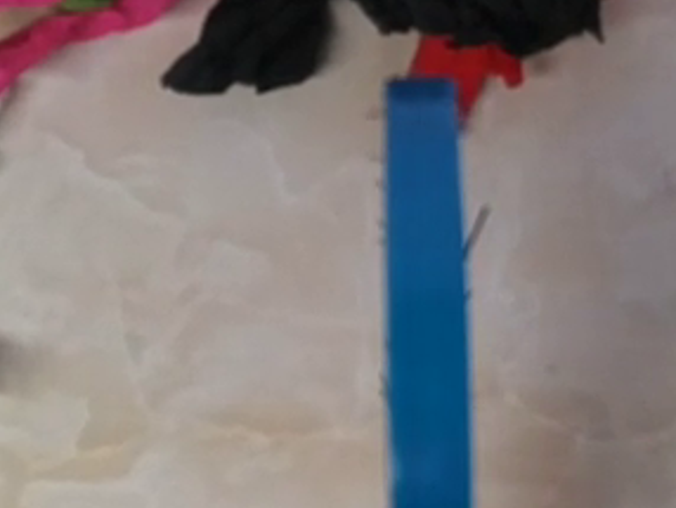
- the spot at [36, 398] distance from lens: 242 millimeters
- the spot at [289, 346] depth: 238 millimeters
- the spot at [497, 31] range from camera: 221 millimeters
